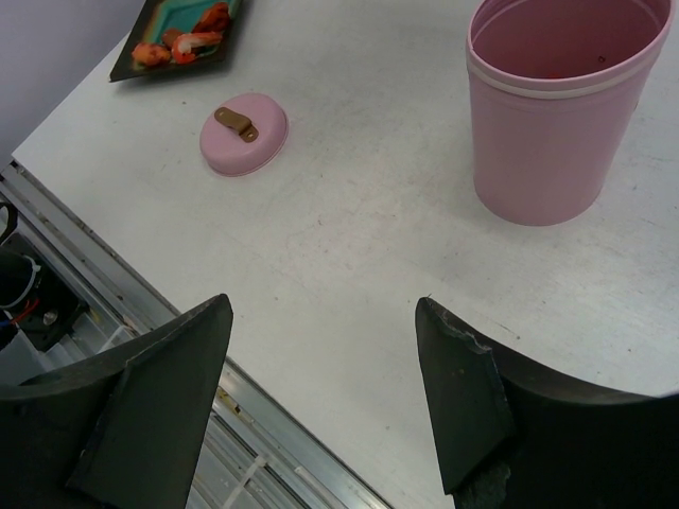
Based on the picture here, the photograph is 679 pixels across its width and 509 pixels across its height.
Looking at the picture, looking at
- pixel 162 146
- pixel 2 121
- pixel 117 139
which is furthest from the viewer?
pixel 2 121

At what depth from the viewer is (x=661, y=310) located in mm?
294

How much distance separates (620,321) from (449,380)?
261 mm

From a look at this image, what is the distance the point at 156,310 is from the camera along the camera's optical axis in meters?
0.44

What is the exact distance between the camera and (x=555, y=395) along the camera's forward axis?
66mm

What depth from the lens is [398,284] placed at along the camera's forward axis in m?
0.36

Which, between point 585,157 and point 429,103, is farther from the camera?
point 429,103

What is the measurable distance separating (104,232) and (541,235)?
490 millimetres

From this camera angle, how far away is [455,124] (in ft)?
1.36

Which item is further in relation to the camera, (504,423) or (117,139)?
(117,139)

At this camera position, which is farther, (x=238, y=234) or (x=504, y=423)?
(x=238, y=234)

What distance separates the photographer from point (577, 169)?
0.28m

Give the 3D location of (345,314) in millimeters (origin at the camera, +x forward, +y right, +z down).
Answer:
(369, 5, 48)

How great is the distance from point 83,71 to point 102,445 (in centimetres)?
85.5

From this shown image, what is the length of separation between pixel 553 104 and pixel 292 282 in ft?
0.85

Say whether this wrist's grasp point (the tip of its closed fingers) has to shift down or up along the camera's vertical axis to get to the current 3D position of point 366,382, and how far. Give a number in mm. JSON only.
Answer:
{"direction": "down", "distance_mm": 83}

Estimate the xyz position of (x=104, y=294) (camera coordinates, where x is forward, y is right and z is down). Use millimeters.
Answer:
(477, -272, 39)

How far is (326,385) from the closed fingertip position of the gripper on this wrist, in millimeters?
217

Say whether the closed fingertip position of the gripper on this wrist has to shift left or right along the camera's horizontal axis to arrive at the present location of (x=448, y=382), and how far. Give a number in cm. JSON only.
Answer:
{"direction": "right", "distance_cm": 3.5}

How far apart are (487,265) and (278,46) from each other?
16.42 inches

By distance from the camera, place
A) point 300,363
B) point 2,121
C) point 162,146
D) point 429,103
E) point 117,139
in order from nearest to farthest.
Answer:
point 300,363, point 429,103, point 162,146, point 117,139, point 2,121

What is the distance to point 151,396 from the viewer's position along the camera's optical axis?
0.09 meters

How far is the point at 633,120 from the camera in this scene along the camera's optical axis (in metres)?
0.36

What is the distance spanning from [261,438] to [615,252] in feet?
1.06

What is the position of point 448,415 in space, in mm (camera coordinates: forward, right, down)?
(109, 28, 41)

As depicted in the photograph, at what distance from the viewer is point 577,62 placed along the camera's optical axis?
0.29 meters

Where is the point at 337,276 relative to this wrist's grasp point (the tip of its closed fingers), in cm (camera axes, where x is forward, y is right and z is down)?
(23.7, 0.5, -0.2)
